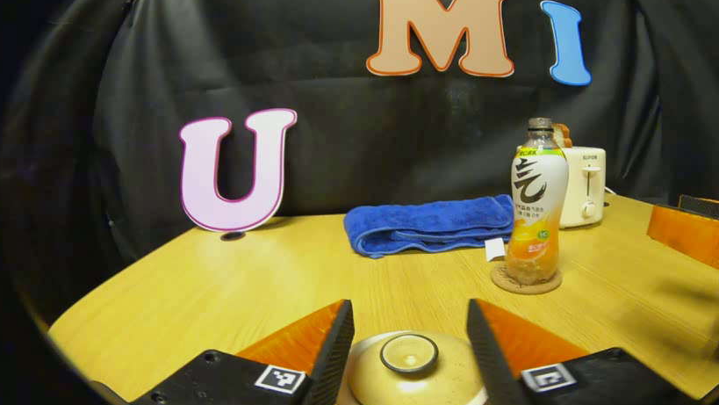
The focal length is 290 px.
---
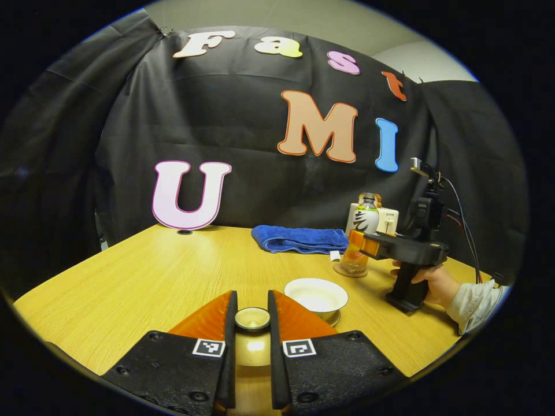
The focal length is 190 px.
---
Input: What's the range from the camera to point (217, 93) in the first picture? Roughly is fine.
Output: 54cm
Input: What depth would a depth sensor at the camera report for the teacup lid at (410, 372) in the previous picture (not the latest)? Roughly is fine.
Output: 10cm
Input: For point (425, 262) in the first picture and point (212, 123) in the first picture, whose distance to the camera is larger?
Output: Point (212, 123) in the first picture
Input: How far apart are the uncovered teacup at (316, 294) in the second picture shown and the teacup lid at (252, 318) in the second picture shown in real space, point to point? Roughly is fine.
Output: 13cm
